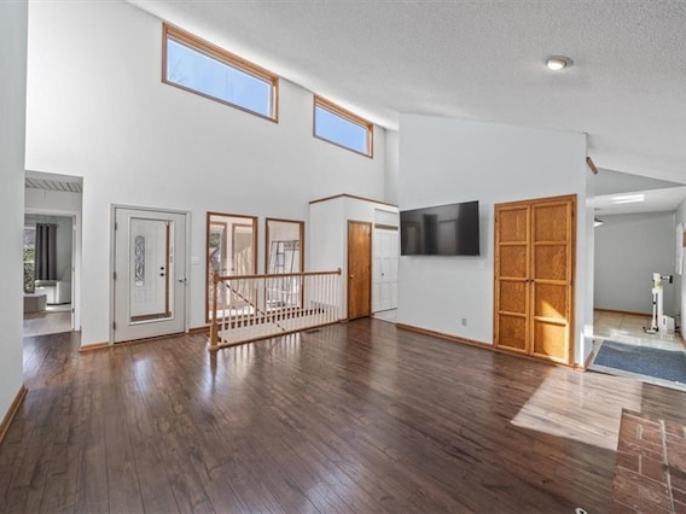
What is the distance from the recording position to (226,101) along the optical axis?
6.07 m

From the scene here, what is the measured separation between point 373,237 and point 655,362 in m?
4.98

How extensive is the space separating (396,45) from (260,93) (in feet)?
15.3

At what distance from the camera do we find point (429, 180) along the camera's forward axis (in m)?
5.56

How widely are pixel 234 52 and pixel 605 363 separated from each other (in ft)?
25.4

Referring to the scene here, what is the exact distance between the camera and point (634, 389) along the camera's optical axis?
3.19m

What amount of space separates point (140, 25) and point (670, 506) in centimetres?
777

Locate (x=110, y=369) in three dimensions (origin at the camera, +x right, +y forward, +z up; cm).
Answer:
(-274, 394, -134)

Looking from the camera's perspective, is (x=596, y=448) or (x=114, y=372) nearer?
(x=596, y=448)

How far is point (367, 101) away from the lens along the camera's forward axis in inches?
218

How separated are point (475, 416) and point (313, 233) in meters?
5.25

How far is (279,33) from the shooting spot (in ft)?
11.4

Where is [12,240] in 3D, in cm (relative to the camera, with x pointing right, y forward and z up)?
(-284, 292, 14)

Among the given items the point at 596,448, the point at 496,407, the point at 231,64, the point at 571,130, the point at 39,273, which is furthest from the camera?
the point at 39,273

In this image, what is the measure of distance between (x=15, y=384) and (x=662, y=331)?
29.4ft

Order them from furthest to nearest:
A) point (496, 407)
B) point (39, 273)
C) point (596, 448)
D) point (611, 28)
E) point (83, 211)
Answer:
point (39, 273) > point (83, 211) > point (496, 407) > point (596, 448) > point (611, 28)

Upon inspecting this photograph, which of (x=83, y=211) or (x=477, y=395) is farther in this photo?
(x=83, y=211)

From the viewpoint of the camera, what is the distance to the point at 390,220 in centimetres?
766

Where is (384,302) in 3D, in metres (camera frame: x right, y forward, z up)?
(1.02, 7.57, -1.07)

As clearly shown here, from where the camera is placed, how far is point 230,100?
20.2 feet

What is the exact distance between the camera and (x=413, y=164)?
581 centimetres

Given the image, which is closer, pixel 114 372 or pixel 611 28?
pixel 611 28

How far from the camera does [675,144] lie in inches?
119
